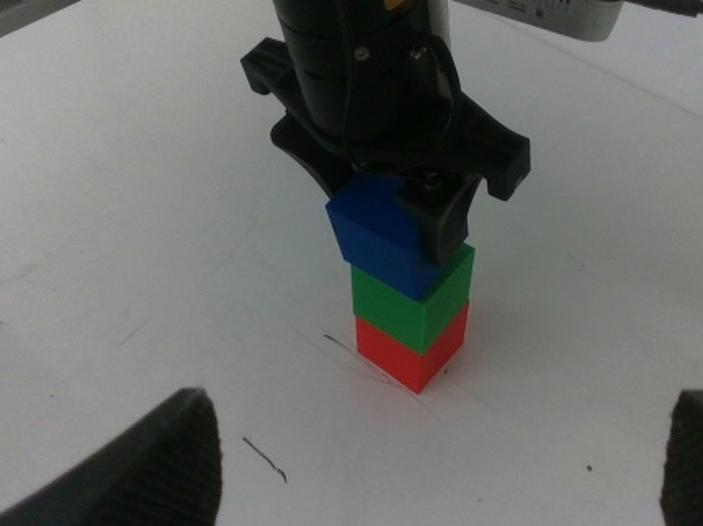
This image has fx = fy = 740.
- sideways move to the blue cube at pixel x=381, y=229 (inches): left 0.7
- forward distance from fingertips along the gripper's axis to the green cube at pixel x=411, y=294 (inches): 9.4
